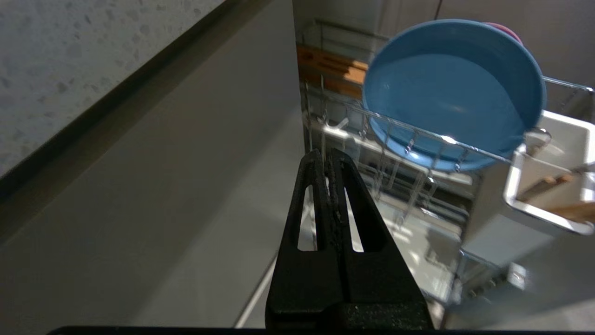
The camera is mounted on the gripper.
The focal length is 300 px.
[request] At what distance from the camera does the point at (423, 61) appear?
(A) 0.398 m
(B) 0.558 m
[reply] (A)
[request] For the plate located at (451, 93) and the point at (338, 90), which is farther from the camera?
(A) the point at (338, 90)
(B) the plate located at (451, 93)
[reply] (A)
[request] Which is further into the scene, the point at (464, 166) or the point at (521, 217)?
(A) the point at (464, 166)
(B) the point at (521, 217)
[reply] (A)
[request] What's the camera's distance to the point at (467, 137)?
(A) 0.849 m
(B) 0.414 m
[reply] (B)
